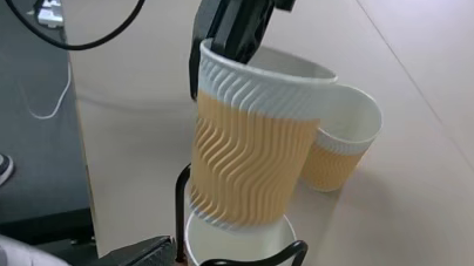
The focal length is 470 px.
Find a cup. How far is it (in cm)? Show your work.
Position in the image: (351, 123)
Endpoints: (327, 192), (360, 90)
Span in pixels = sqrt((360 - 327)^2 + (192 - 90)^2) = 107 px
Physical span ≈ 9.9 cm
Depth = focal length * physical span / span in pixels = 470 * 9.9 / 107 = 43.5 cm
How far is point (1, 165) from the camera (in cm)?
117.9
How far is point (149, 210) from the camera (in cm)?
40.1
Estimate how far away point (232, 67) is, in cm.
19.7
